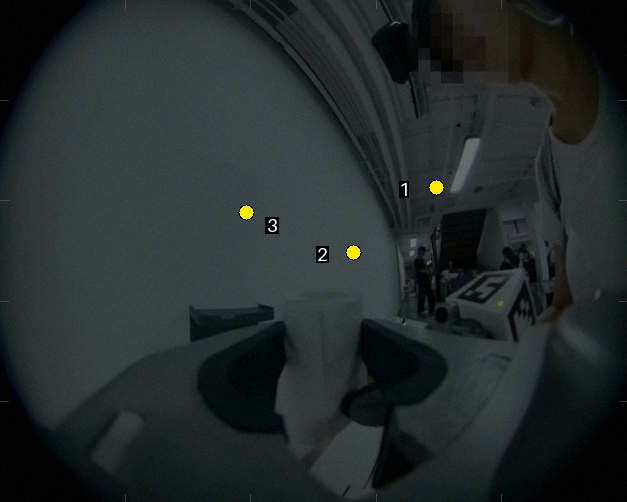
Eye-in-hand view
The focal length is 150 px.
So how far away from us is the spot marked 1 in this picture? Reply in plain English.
Along the camera's viewing axis, the spot marked 1 is 82 in out.
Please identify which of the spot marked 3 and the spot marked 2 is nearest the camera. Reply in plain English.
Of the spot marked 3 and the spot marked 2, the shallower in depth is the spot marked 3.
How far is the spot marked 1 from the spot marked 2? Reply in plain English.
Between the spot marked 1 and the spot marked 2, the distance is 97 in.
